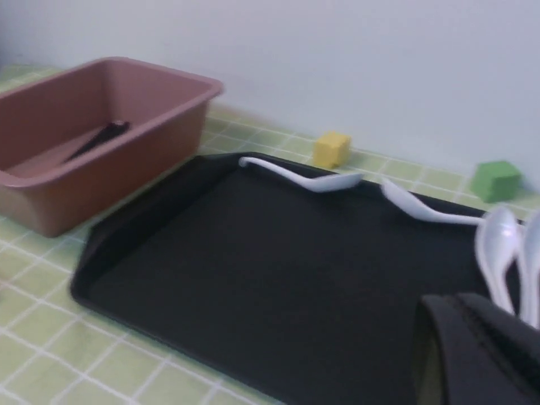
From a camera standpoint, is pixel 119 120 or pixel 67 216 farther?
pixel 119 120

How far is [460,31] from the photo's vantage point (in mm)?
563

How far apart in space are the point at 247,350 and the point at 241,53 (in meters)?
0.461

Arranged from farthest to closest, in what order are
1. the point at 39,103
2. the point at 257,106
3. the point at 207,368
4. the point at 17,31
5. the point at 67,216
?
the point at 17,31, the point at 257,106, the point at 39,103, the point at 67,216, the point at 207,368

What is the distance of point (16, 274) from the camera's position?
19.21 inches

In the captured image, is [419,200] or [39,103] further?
[39,103]

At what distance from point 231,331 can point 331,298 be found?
0.312ft

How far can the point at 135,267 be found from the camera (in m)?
0.484

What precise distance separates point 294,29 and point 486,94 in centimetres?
24.7

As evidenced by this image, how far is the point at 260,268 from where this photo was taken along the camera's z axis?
1.595 ft

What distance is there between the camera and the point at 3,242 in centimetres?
53.1

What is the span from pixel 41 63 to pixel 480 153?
817 millimetres

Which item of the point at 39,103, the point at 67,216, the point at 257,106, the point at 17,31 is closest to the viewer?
the point at 67,216

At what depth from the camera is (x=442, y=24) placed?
0.568 metres

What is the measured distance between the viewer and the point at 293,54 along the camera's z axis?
68.1 cm

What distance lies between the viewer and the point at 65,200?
1.663 ft

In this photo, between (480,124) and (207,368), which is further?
(480,124)

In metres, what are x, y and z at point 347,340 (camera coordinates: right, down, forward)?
(0.063, 0.112, 0.415)

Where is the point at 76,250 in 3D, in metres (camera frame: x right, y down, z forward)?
(-0.200, 0.049, 0.519)

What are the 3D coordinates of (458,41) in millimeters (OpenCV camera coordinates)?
(203, -174, 568)

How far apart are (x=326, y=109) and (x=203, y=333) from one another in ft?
1.256

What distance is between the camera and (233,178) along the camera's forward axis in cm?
62.6

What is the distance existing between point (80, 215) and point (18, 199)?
68mm
